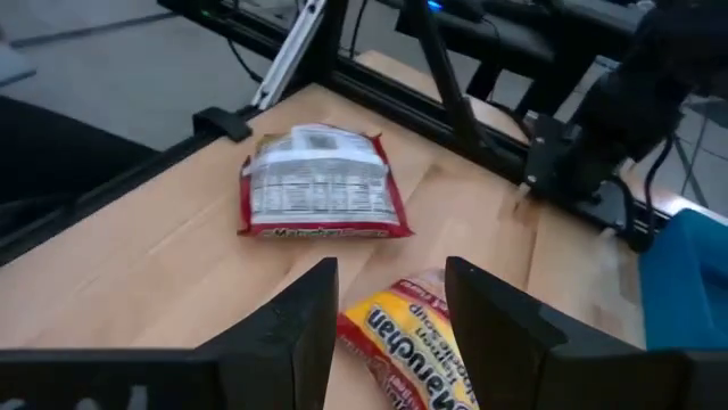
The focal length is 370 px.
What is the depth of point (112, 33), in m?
1.914
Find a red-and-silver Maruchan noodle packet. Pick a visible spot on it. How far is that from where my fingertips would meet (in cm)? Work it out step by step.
Where the fingertips would meet: at (397, 269), depth ~ 10.9 cm
Red-and-silver Maruchan noodle packet: at (320, 191), depth ~ 30.0 cm
Ahead = object depth - fingertip depth = 30.0 - 10.9 = 19.1 cm
Right of the fingertips ~ -4.5 cm
Down from the fingertips ~ -3.1 cm
Straight-line distance = sqrt(ahead**2 + right**2 + down**2) = sqrt(19.1**2 + (-4.5)**2 + (-3.1)**2) = 19.9 cm
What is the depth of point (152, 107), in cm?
158.2
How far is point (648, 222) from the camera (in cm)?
42.6
